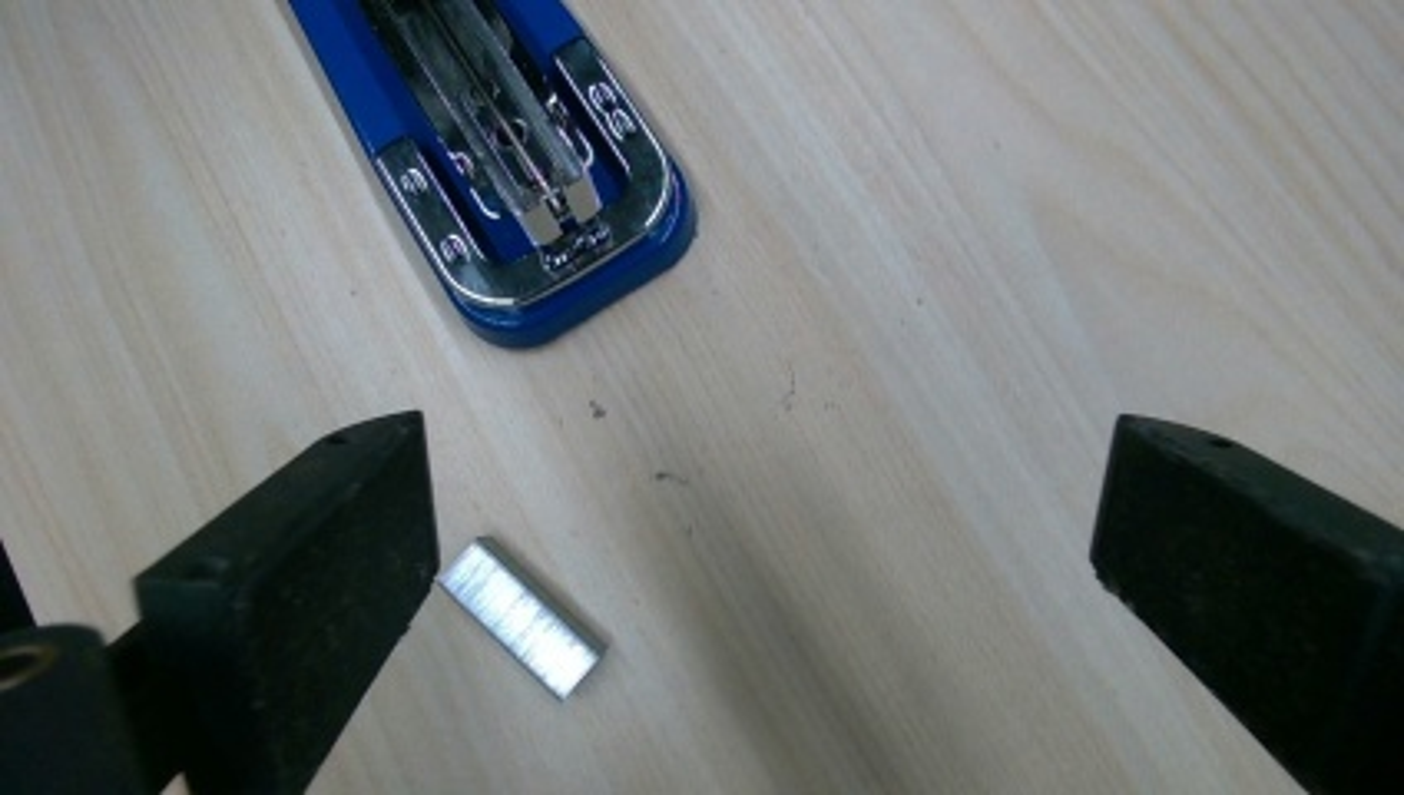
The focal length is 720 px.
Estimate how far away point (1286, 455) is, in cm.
15.2
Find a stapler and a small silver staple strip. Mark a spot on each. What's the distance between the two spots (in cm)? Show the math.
Stapler: pixel (528, 173), depth ≈ 14.3 cm
Small silver staple strip: pixel (485, 581), depth ≈ 14.8 cm
Offset across the image ≈ 8.3 cm
Depth offset = 14.8 − 14.3 = 0.5 cm
Distance = √(offset across the image² + depth offset²) = √(8.3² + 0.5²) = 8.3 cm
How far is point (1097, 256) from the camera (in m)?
0.16
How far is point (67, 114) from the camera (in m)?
0.17
